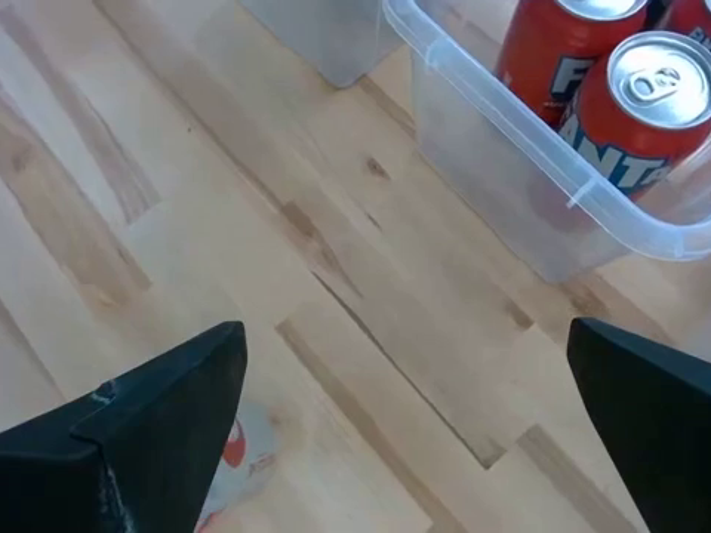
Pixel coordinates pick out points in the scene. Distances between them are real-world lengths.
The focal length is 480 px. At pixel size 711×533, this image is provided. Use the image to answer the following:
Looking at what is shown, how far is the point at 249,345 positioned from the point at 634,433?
0.264m

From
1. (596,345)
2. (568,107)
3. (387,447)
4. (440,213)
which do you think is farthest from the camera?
(440,213)

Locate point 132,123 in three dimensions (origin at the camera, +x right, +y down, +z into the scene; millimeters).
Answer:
(-170, -109, 372)

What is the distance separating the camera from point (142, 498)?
0.069 m

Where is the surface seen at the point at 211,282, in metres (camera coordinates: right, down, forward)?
(-0.099, 0.011, 0.335)

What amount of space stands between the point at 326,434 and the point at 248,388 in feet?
0.192

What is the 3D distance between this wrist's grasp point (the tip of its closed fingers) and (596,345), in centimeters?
3.8

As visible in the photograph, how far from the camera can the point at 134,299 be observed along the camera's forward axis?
0.334m

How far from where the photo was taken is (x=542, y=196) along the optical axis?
0.235m

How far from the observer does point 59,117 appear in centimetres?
37.7

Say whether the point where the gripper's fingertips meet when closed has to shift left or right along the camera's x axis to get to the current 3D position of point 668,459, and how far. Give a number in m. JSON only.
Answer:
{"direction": "right", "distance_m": 0.039}

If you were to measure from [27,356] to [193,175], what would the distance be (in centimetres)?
16.4

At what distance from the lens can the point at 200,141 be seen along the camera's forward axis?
0.365 m

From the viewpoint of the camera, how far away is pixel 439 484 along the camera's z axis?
291mm

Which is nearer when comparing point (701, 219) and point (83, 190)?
point (701, 219)

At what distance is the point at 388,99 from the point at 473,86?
0.175 metres

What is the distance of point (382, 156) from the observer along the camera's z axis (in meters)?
0.353

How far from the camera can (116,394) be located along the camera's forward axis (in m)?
0.072

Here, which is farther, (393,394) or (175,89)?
(175,89)

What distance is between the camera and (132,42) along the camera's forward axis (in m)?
0.393

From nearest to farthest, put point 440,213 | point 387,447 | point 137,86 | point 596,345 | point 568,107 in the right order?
point 596,345 < point 568,107 < point 387,447 < point 440,213 < point 137,86

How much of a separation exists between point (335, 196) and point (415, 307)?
9.8 cm

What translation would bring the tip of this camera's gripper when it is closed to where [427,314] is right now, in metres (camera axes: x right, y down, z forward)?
(0.033, 0.014, 0.211)

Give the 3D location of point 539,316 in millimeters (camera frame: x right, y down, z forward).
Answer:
(123, 33, 315)

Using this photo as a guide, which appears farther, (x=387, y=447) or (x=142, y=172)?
(x=142, y=172)

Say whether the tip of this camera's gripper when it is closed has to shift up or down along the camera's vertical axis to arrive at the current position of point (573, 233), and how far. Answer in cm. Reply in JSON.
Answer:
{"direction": "up", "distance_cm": 3.6}

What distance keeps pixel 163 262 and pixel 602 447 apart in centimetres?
31.3
